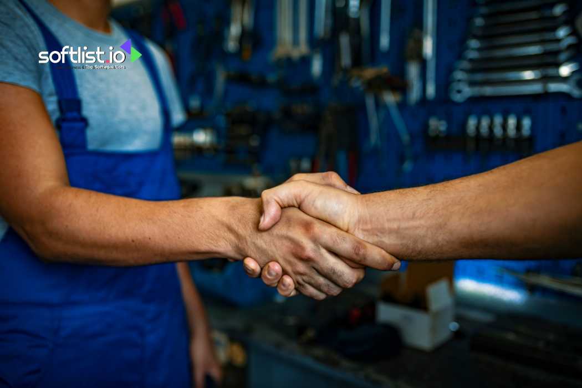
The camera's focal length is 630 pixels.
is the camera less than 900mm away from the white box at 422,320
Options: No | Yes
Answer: No
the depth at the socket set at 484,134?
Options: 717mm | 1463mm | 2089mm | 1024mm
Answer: 1463mm
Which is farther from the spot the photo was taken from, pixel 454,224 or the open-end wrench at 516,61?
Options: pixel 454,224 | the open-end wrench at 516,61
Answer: the open-end wrench at 516,61
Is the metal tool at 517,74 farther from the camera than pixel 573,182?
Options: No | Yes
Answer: Yes
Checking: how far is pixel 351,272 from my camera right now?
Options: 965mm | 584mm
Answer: 965mm
